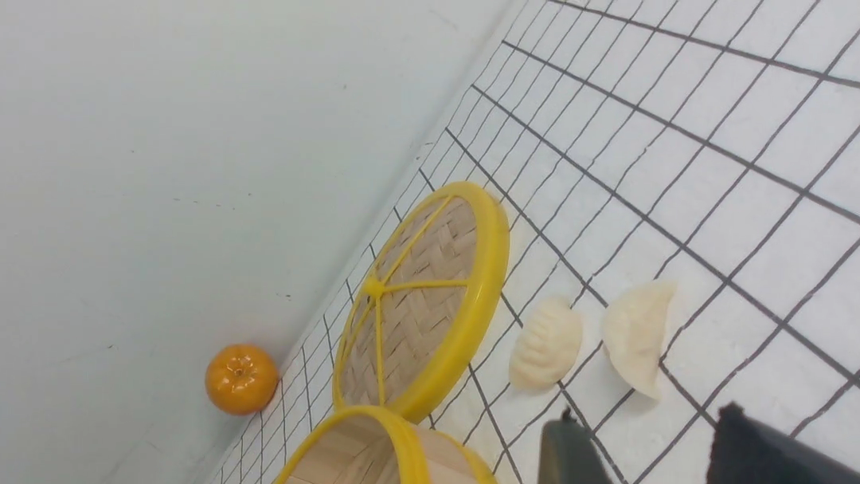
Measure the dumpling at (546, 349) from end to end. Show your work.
True span ≈ 5.2 cm
Edge pixels: (523, 389), (570, 309)
Apparent span = √((570 − 523)² + (389 − 309)²) = 93 px
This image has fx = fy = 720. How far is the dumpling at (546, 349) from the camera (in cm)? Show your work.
Depth = focal length × true span / apparent span = 720 × 5.2 / 93 = 40.3 cm
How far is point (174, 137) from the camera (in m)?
0.719
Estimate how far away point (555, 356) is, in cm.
39.2
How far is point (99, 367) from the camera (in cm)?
83.6
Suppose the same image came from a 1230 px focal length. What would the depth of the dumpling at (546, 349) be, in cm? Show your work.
Depth = focal length × true span / apparent span = 1230 × 5.2 / 93 = 68.8 cm
